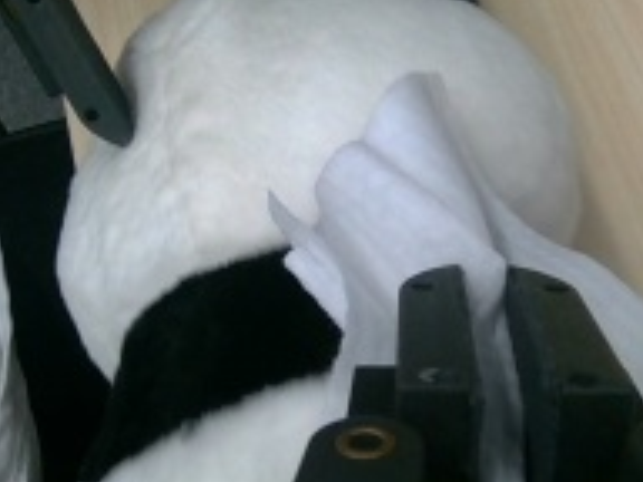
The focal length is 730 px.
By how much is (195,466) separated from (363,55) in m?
0.090

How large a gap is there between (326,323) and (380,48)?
63mm

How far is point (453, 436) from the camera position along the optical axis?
7.4 centimetres

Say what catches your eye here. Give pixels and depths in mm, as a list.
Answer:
- white wipe (420, 215): 120 mm

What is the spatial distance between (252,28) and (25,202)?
0.322 m

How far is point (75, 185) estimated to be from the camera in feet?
0.624

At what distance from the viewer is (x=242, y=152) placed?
15.8 cm

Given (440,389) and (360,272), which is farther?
(360,272)

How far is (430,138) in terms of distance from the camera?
13.0 cm

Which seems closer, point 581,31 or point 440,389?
point 440,389

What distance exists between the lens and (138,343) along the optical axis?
15.8 centimetres

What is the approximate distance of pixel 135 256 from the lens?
0.163 metres

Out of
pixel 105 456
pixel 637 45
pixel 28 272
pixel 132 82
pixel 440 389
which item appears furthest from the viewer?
pixel 28 272

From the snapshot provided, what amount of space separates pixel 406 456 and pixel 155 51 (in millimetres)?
139

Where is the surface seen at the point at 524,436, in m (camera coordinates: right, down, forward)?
(0.025, 0.024, 0.085)

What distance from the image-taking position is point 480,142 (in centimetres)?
15.0

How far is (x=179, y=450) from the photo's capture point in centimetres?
12.5

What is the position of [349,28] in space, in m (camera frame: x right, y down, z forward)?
(0.007, -0.046, 0.160)
